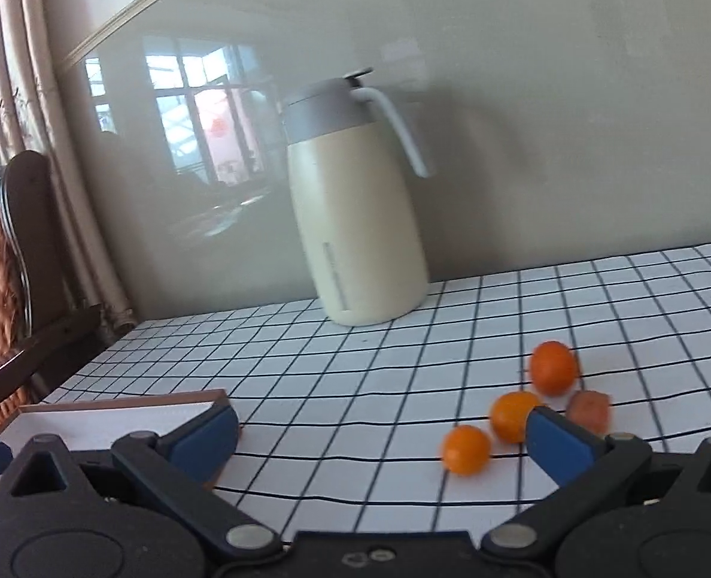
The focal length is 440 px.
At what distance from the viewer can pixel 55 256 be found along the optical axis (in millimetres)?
725

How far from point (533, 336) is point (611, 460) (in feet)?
1.08

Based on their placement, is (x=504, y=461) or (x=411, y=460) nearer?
(x=504, y=461)

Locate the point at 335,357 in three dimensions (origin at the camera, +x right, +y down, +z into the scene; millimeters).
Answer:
(-21, 70, 458)

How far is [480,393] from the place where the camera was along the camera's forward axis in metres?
0.33

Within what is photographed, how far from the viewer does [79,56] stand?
2.175 ft

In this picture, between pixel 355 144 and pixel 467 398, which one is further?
pixel 355 144

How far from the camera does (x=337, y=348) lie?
476mm

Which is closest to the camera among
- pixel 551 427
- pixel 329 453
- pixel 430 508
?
pixel 551 427

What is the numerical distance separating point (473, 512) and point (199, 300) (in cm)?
65.2

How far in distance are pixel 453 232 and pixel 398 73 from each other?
0.721 feet

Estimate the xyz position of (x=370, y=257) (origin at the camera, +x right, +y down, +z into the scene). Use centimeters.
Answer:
(1.6, -3.3, 47.7)

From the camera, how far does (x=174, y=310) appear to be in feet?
2.62

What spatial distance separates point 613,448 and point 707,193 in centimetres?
55.6

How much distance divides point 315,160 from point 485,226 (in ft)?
0.78

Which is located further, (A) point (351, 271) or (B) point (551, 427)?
(A) point (351, 271)

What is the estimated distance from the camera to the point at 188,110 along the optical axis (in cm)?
63.8

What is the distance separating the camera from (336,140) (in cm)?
44.6

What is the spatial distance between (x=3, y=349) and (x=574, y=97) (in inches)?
41.12

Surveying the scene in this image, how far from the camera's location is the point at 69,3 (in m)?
0.65

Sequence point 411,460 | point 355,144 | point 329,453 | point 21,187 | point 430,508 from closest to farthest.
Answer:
point 430,508 → point 411,460 → point 329,453 → point 355,144 → point 21,187

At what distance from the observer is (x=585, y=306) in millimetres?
402

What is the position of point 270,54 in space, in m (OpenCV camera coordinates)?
(-0.124, -0.331, 0.564)
